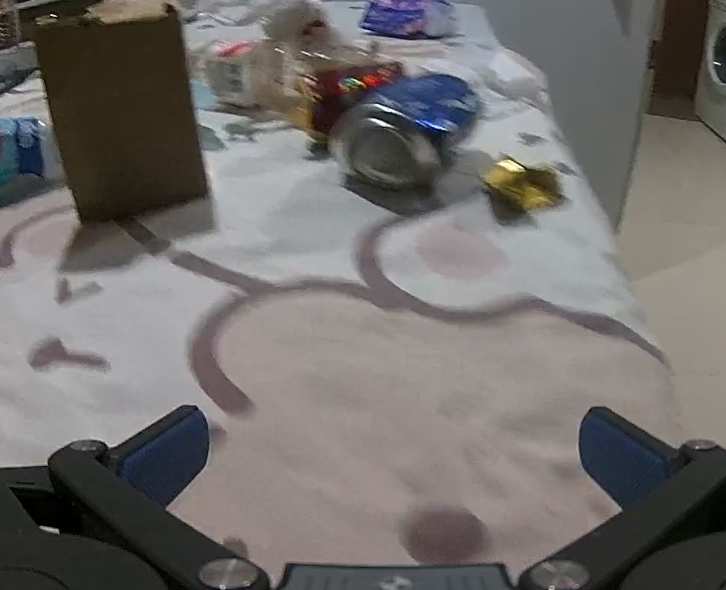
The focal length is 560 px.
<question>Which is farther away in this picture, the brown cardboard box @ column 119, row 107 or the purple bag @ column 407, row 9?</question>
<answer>the purple bag</answer>
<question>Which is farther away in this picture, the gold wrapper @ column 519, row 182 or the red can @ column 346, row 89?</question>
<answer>the red can</answer>
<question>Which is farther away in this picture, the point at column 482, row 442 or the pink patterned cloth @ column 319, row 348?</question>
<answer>the pink patterned cloth @ column 319, row 348</answer>
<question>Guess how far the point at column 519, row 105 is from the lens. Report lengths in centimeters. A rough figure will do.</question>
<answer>47 cm</answer>
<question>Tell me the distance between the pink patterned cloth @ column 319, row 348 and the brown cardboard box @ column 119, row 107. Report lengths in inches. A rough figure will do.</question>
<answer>8 in</answer>
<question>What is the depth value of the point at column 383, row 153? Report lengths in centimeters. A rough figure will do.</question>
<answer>33 cm</answer>
